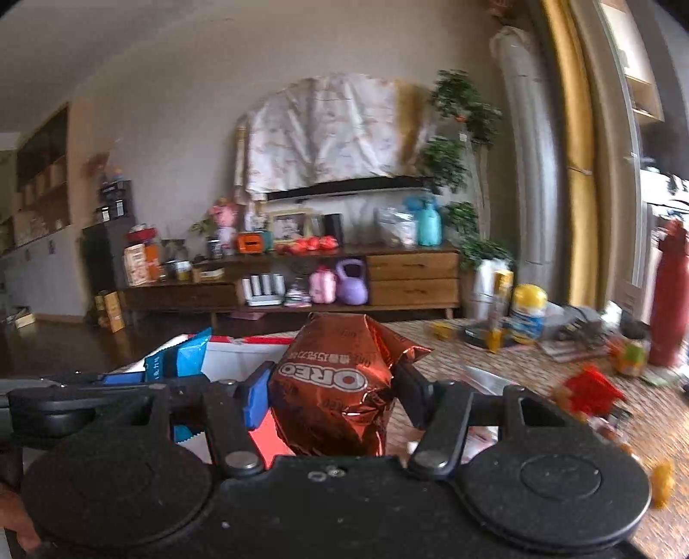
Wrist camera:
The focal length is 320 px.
Looking through the camera, the surface at (439,278) is about 1.65 metres away.
When the surface at (595,393) and the surface at (171,89) are compared by camera distance, the farther is the surface at (171,89).
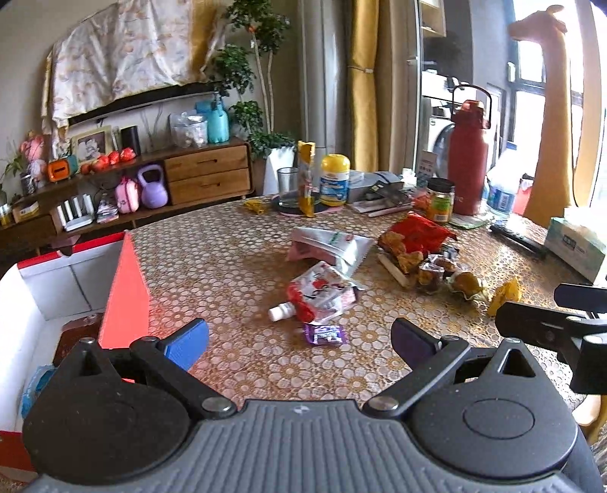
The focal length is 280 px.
Looking through the camera, the surface at (123,215) is about 1.45 metres away.
When the surface at (360,14) and the surface at (266,237) are compared by camera distance, the farther is the surface at (360,14).
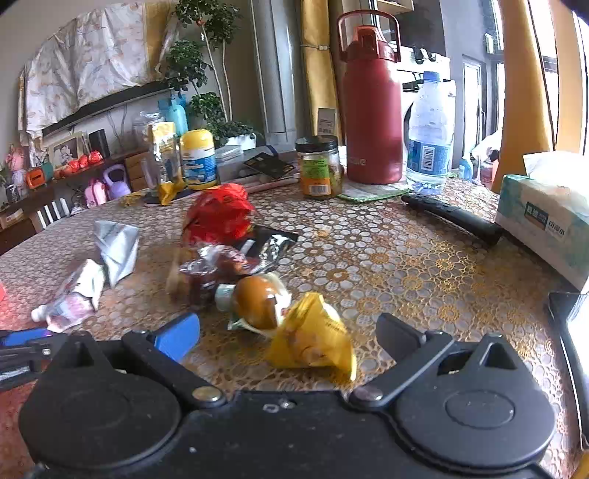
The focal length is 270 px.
Looking through the camera, the surface at (508,202) is about 0.24 metres away.
When the surface at (383,136) and the surface at (324,70) are compared by camera distance, the farther is the surface at (324,70).
